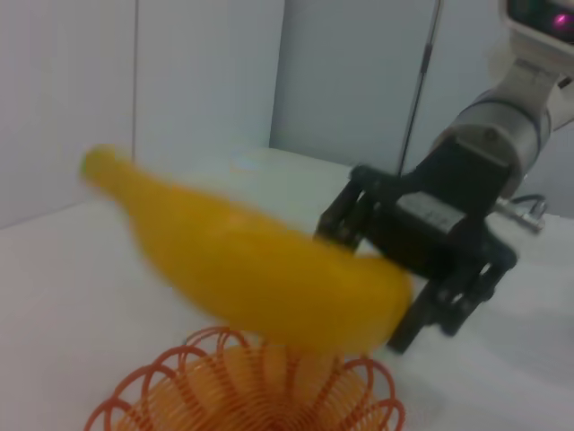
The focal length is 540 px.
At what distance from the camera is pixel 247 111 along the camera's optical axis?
2.944 feet

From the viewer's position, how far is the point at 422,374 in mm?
390

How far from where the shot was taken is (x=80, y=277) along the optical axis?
46.7 centimetres

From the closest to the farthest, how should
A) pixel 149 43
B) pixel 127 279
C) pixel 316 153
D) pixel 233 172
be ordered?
pixel 127 279, pixel 149 43, pixel 233 172, pixel 316 153

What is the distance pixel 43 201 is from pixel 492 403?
0.46 meters

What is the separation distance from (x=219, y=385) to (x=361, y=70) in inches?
27.88

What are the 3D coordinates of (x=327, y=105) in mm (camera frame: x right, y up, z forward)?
(82, 196, 952)

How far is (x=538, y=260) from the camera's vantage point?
621 millimetres

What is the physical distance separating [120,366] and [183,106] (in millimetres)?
449

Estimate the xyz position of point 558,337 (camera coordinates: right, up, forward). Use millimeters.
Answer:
(234, -100, 465)

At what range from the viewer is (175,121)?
72.9cm

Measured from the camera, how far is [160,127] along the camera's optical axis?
70.5cm

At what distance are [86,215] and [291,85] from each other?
0.50 m

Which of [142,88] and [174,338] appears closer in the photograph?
[174,338]

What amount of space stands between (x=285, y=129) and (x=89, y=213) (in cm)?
48.1

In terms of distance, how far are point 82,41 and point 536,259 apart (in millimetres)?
541

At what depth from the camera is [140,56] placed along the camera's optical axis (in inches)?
24.99

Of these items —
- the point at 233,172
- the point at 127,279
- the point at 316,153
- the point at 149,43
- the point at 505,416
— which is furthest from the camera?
the point at 316,153

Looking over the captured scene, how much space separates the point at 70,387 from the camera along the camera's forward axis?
33.6cm

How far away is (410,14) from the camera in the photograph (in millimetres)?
854

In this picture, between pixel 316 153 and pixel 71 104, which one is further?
pixel 316 153

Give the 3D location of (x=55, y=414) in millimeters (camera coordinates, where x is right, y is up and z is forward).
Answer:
(-128, -112, 314)

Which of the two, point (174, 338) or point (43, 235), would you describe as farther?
point (43, 235)
